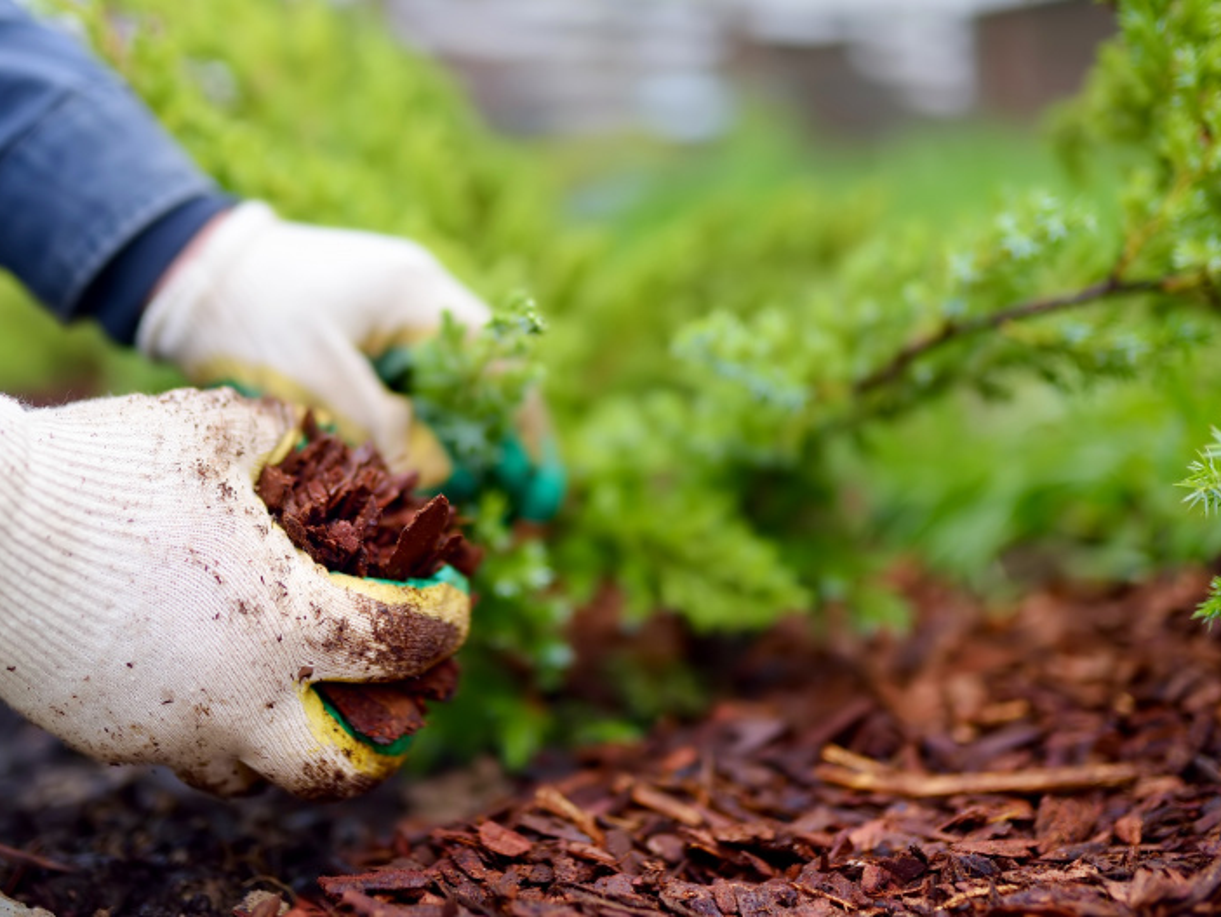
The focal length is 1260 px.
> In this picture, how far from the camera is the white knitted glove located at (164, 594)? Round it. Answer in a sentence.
From the viewpoint of this photo, the white knitted glove located at (164, 594) is 0.36 metres away.
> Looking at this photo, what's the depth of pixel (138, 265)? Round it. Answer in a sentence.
The range from the camera to pixel (138, 265) is 0.48 metres.
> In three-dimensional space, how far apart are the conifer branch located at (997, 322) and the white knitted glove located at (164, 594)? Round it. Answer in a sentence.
Going straight from the conifer branch located at (997, 322) to the white knitted glove located at (164, 594) covers 0.32 metres.
